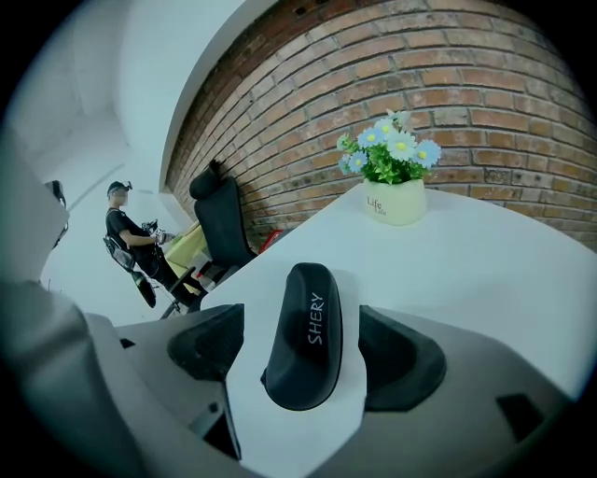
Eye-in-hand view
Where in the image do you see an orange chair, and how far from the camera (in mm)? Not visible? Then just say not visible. not visible
